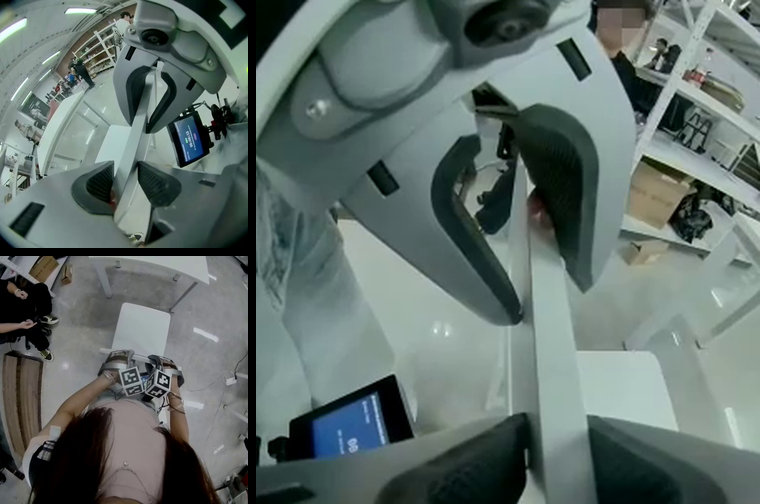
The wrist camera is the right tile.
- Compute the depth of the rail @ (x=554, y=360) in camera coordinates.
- 8.1 centimetres
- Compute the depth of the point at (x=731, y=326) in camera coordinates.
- 89.8 centimetres
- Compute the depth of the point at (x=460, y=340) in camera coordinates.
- 99.7 centimetres
